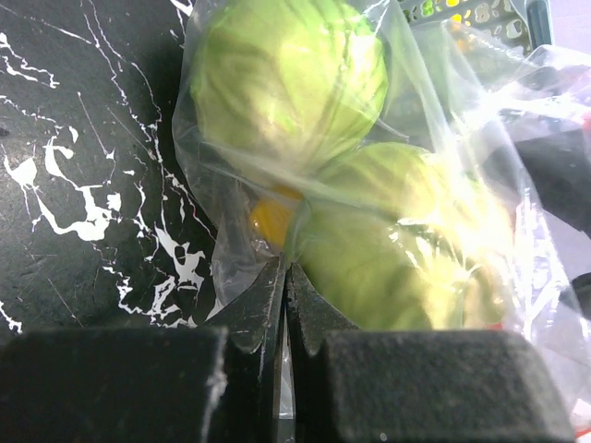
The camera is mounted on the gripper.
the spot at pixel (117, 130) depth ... 157 millimeters
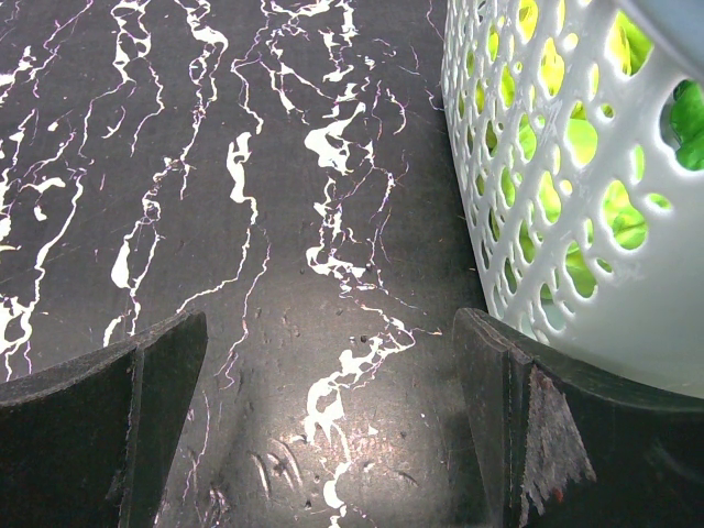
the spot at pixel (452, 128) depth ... 230 millimeters
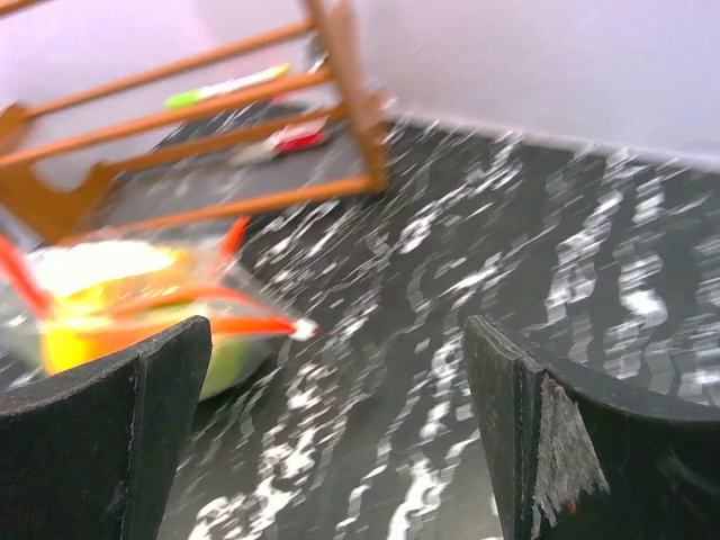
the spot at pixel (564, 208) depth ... 434 millimeters
